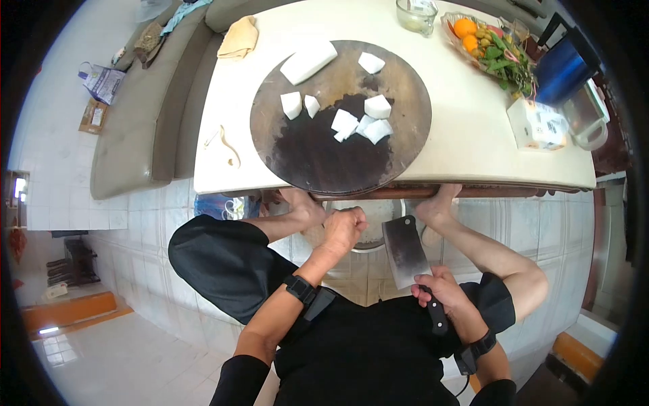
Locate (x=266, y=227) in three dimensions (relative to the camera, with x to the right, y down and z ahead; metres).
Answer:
(-0.136, 0.032, 0.492)

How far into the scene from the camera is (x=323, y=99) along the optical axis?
307mm

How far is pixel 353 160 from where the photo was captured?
291mm

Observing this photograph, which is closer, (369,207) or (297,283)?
(297,283)

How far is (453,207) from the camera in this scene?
694 mm

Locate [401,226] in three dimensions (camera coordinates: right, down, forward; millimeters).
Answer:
(178, 28, 449)

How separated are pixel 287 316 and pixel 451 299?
284 millimetres

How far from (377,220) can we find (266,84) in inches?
22.46

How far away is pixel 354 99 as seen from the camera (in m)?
0.295

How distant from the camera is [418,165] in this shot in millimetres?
312

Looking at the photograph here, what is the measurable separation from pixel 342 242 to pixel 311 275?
8.6 centimetres

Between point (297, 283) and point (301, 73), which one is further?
point (297, 283)

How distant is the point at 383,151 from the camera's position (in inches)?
11.20

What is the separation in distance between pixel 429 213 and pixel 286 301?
1.515ft

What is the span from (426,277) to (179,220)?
1203 mm

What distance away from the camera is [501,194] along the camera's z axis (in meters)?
0.562

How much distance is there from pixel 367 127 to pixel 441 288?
292 mm

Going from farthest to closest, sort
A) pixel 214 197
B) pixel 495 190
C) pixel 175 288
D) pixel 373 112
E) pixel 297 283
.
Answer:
1. pixel 175 288
2. pixel 214 197
3. pixel 495 190
4. pixel 297 283
5. pixel 373 112

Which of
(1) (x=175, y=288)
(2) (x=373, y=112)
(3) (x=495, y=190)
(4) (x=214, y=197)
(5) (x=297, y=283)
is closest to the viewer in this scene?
(2) (x=373, y=112)

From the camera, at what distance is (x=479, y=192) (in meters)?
0.586

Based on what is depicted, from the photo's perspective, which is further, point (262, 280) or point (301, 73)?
point (262, 280)

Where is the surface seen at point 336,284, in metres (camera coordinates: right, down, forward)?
(0.054, 0.281, 0.793)

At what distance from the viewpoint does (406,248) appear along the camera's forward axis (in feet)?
1.367
